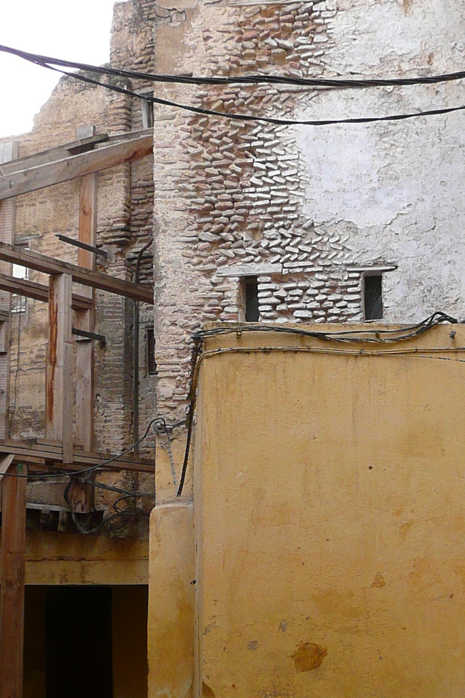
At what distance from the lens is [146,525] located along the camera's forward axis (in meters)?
14.3

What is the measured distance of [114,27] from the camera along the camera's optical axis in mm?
18954

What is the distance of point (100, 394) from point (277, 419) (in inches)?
428

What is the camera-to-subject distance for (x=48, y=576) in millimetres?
14417

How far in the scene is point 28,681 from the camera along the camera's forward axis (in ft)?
53.4

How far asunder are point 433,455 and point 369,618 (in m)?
0.94

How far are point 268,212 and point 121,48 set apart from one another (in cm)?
628

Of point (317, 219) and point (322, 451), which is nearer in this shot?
point (322, 451)

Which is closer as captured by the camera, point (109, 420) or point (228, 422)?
point (228, 422)

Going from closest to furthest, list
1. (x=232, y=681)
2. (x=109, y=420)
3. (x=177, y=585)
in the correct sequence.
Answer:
(x=232, y=681) → (x=177, y=585) → (x=109, y=420)

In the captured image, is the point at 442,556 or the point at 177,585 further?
the point at 177,585

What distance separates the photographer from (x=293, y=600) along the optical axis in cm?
636

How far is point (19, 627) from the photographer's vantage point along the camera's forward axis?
11972mm

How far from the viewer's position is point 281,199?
1368 cm

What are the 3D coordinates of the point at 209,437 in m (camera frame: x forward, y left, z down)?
(6.65, 0.12, 0.49)

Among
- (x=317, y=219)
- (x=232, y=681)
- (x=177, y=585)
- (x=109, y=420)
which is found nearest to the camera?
(x=232, y=681)

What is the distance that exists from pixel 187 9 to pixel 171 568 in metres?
7.23

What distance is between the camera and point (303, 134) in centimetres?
1381

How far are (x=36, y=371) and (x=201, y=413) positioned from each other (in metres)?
12.6

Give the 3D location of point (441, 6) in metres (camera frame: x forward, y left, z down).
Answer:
(13.72, -2.35, -3.84)

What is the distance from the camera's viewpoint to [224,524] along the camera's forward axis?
648 cm

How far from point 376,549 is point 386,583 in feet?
0.62

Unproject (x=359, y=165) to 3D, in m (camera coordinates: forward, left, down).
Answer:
(13.56, -1.42, -2.03)
